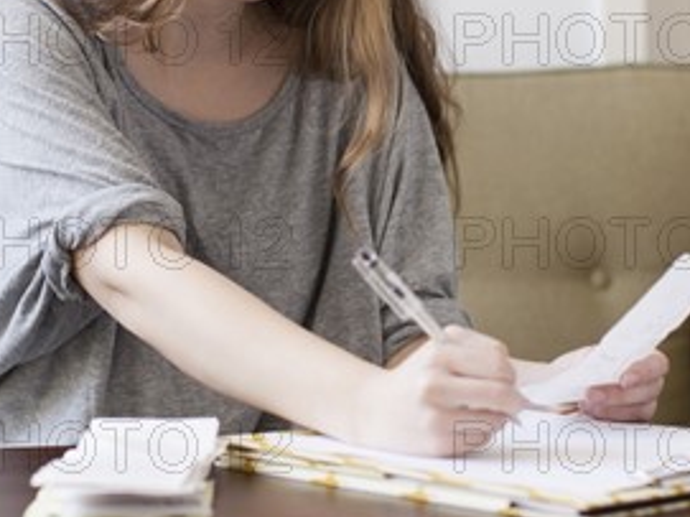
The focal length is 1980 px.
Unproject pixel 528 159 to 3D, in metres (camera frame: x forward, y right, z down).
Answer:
(2.27, 0.21, -0.11)

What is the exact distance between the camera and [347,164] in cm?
176

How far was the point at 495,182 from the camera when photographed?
2.26 meters

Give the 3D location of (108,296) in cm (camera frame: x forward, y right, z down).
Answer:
(153, -18, 3)

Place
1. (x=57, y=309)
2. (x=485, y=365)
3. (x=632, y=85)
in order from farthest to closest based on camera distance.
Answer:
(x=632, y=85) → (x=57, y=309) → (x=485, y=365)

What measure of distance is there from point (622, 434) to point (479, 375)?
0.15m

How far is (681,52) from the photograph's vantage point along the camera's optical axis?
271cm

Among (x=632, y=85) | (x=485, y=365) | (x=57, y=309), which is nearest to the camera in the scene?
(x=485, y=365)

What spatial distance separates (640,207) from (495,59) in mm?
377

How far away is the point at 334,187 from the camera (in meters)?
1.77

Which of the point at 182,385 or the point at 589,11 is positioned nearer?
the point at 182,385

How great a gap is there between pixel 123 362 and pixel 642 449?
0.49 m

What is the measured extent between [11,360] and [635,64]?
3.32ft

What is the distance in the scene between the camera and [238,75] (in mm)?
1797

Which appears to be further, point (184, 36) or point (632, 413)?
point (184, 36)

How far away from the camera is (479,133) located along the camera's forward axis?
2.27m

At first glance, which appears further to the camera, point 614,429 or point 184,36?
point 184,36

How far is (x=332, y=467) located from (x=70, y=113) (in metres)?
0.44

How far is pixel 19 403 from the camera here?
1.64 meters

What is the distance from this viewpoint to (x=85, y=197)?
1.51 metres

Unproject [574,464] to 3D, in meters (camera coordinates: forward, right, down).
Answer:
(1.29, 0.15, 0.13)

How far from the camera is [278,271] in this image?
1728mm

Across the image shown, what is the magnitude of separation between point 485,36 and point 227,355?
1.19m
